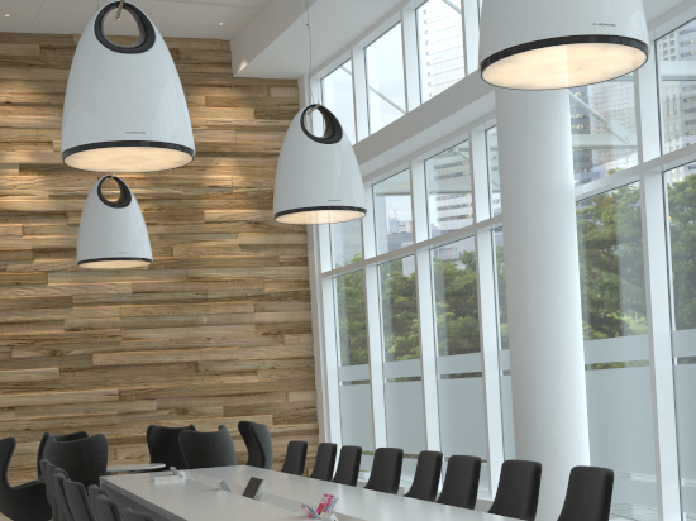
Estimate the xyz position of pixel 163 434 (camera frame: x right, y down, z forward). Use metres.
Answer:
(-2.41, 2.27, 14.54)

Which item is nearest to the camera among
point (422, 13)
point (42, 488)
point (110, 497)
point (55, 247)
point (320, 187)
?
point (320, 187)

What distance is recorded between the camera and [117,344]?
52.4ft

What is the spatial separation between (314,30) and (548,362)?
22.7 ft

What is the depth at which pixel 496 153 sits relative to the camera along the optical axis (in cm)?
1227

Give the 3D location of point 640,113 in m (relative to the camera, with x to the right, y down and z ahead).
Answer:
(2.41, -1.20, 9.43)

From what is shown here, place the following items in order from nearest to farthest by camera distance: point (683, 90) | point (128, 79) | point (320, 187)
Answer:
1. point (128, 79)
2. point (683, 90)
3. point (320, 187)

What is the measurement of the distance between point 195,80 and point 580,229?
7880mm

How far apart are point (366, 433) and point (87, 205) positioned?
513 centimetres

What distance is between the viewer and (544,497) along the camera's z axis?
9.64 meters

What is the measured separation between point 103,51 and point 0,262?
29.6 ft

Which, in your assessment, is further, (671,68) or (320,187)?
(320,187)

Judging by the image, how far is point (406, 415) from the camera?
14.5 meters

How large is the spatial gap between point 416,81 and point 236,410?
552 centimetres

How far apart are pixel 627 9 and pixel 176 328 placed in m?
11.5

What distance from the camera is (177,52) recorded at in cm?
1681

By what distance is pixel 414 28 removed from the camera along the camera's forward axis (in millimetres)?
14177

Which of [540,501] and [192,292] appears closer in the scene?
[540,501]

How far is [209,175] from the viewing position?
54.8 feet

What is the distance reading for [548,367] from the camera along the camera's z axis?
383 inches

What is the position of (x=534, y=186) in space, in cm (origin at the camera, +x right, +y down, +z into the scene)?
(163, -64, 993)

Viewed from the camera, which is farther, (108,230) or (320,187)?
(108,230)

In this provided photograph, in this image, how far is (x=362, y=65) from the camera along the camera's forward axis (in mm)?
15624
